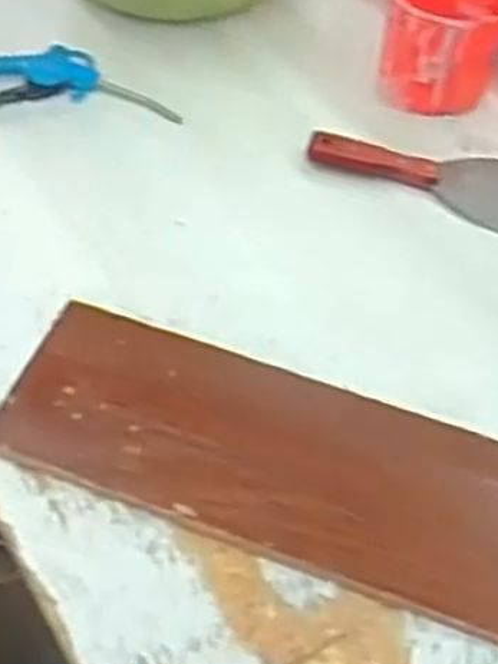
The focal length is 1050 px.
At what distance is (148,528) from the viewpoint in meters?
0.729

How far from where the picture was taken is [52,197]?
930 mm

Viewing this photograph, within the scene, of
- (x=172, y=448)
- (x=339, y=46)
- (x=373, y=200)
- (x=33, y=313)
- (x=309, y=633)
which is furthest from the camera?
(x=339, y=46)

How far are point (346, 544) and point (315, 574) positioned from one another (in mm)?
39

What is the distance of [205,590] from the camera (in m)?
0.705

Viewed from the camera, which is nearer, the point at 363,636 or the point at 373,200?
the point at 363,636

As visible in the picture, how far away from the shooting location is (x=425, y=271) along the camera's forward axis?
886 mm

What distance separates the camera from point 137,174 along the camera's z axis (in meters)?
0.950

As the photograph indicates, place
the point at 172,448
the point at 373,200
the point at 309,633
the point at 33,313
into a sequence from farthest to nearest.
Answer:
1. the point at 373,200
2. the point at 33,313
3. the point at 172,448
4. the point at 309,633

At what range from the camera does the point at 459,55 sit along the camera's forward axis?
0.961 meters

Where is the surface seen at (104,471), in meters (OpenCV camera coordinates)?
(-0.104, 0.099, 0.752)

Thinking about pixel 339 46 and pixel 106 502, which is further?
pixel 339 46

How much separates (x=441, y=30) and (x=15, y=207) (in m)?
0.415

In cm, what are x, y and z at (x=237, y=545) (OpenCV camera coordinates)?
(-0.8, 14.5, 72.3)

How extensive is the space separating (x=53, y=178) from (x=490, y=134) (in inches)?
16.38

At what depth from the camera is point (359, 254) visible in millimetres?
892

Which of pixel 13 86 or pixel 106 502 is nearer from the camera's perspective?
pixel 106 502

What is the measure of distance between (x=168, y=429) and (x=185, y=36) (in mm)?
490

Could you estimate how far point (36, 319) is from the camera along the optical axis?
836 millimetres

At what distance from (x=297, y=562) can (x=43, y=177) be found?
431 millimetres

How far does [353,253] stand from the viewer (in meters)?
0.894

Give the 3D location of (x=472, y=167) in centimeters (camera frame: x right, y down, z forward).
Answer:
(20.6, -15.3, 97.8)

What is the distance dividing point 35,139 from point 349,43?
1.134ft
